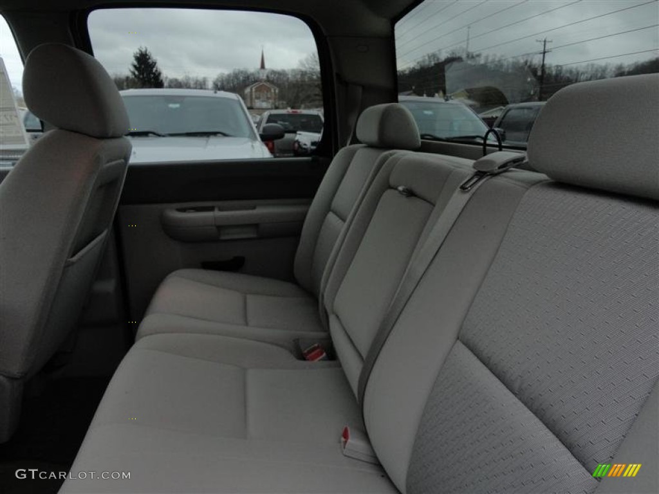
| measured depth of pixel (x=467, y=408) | 4.3 ft |
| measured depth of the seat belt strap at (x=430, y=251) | 5.0 ft |
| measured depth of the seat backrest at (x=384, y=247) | 5.7 ft |
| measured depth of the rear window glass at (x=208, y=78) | 8.5 ft |
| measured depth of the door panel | 8.3 ft |
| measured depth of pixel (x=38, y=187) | 5.8 ft |
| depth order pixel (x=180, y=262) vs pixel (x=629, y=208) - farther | pixel (x=180, y=262) |
